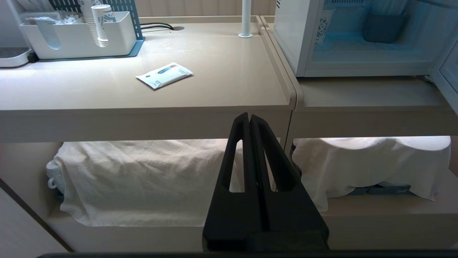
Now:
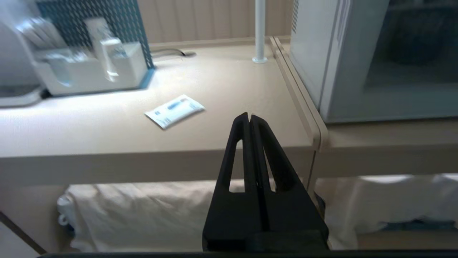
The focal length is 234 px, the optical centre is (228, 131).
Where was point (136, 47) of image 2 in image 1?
[125, 16]
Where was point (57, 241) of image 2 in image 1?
[46, 203]
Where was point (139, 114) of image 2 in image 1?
[130, 77]
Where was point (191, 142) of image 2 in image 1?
[180, 100]
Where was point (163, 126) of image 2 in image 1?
[154, 87]
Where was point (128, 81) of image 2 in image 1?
[118, 48]
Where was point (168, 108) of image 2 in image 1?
[158, 73]
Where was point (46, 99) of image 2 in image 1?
[34, 62]
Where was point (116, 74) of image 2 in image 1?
[107, 41]
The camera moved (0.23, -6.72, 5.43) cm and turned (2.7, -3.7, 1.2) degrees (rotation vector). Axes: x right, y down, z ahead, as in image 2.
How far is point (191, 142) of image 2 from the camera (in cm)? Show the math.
Match in image 1: (180, 100)
Lens distortion: small
Corrected for the turn = (180, 100) rotated by (-2.7, 3.7, -1.2) degrees = (195, 112)
Shift in y = 112 - 142 = -30 px
Pixels from centre = 112 - 131 = -19 px
Depth = (focal length * move down - pixels from centre * move ahead) / shift = (234 * (-6.72) - (-19) * 5.43) / (-30) = (-1572.48 - (-103.17)) / (-30) = -1469.31 / (-30) = 49.0 cm
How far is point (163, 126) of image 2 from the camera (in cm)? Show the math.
Match in image 1: (154, 87)
Lens distortion: small
Corrected for the turn = (154, 87) rotated by (-2.7, 3.7, -1.2) degrees = (170, 100)
Shift in y = 100 - 126 = -26 px
Pixels from centre = 100 - 131 = -31 px
Depth = (focal length * move down - pixels from centre * move ahead) / shift = (234 * (-6.72) - (-31) * 5.43) / (-26) = (-1572.48 - (-168.33)) / (-26) = -1404.15 / (-26) = 54.0 cm
